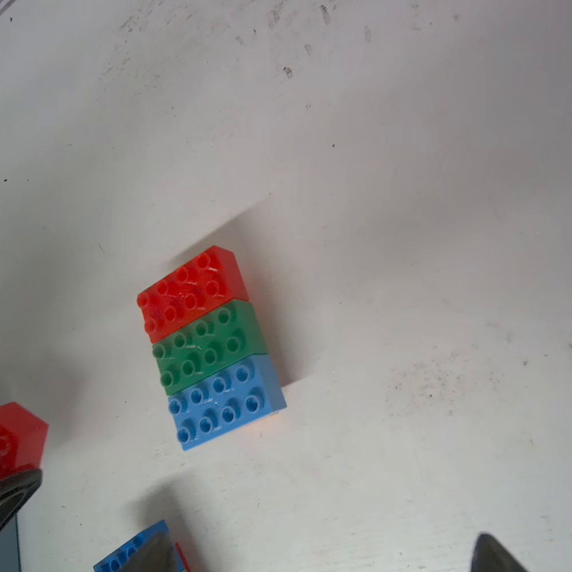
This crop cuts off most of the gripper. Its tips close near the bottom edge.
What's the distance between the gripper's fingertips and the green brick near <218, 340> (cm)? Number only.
14.3
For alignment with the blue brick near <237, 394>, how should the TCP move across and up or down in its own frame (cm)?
left: 4.3, then down: 3.4
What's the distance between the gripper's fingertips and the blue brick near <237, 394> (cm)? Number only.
12.6
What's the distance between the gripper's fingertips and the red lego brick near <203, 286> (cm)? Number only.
16.4
